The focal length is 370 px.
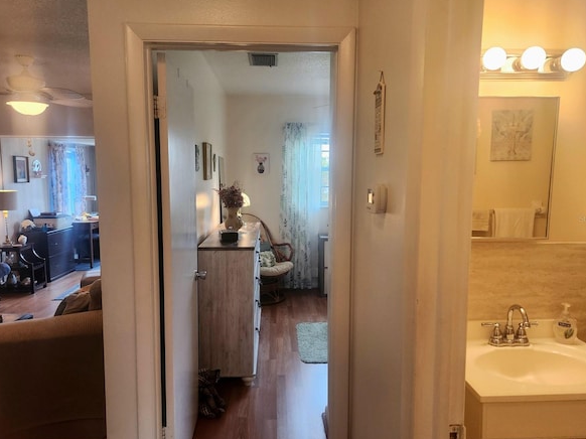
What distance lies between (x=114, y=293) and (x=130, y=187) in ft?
1.47

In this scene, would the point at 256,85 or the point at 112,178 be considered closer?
the point at 112,178

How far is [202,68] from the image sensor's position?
10.3 feet

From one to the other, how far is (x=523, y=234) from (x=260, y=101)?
3.95m

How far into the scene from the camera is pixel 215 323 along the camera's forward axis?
265cm

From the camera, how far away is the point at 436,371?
2.92ft

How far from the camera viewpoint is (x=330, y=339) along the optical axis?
66.5 inches

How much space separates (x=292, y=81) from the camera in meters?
4.12

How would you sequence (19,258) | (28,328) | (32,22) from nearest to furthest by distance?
(28,328), (32,22), (19,258)

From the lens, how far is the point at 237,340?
267 centimetres

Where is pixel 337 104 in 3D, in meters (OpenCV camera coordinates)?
(0.19, -0.48, 1.55)

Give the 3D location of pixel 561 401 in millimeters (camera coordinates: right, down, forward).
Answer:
(848, 574, 1171)

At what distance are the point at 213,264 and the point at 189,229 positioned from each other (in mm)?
591

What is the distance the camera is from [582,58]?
1.43 meters

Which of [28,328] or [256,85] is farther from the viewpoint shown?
[256,85]

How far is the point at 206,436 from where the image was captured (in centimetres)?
219

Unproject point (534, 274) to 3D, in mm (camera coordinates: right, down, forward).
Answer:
(989, 225, 1519)

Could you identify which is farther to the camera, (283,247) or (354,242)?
(283,247)

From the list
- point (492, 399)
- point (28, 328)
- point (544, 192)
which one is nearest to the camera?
point (492, 399)

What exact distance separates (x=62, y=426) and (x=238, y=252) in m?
1.39

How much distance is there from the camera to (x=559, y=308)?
1528 millimetres

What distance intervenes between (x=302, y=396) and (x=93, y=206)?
6.92 m

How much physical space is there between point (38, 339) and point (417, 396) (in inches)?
76.1
